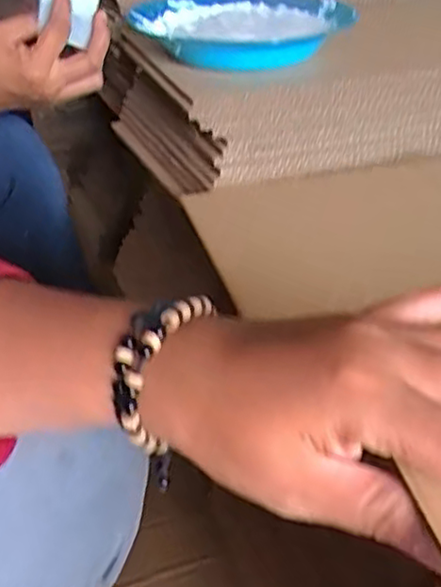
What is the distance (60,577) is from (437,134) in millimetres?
481

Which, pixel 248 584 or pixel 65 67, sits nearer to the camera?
pixel 65 67

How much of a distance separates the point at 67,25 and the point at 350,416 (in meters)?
0.411

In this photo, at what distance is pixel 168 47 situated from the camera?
0.599m

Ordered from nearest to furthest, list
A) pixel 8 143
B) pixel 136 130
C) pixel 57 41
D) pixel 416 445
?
1. pixel 416 445
2. pixel 57 41
3. pixel 8 143
4. pixel 136 130

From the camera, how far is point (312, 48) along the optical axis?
61.0cm

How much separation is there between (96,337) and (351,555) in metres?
0.522

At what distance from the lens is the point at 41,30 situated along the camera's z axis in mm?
511

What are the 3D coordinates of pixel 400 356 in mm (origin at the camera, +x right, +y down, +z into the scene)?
(61, 21, 234)

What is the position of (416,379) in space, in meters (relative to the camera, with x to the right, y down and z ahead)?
(0.065, 0.028, 0.231)

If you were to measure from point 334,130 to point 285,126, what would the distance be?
4.1cm

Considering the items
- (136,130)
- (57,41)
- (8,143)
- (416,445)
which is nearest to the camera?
(416,445)

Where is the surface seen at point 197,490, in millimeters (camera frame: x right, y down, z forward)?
(-26, 219, 774)

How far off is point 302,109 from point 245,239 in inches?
7.42

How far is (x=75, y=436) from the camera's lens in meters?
0.351

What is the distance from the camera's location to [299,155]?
0.583m

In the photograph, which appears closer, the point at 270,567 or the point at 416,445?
the point at 416,445

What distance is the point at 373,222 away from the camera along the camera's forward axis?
612 mm

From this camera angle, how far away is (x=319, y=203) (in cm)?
63.2

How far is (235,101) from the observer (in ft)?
1.861

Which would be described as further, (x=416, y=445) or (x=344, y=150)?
(x=344, y=150)

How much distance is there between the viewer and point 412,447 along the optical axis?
0.221m

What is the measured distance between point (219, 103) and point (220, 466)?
39.1cm
